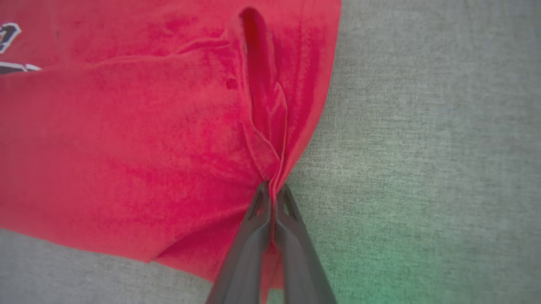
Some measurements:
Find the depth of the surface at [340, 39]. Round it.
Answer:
Approximately 10 centimetres
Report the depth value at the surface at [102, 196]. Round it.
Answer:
Approximately 11 centimetres
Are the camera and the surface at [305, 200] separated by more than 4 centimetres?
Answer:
Yes
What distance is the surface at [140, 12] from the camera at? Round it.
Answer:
Approximately 11 centimetres
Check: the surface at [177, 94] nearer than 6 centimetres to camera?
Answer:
No
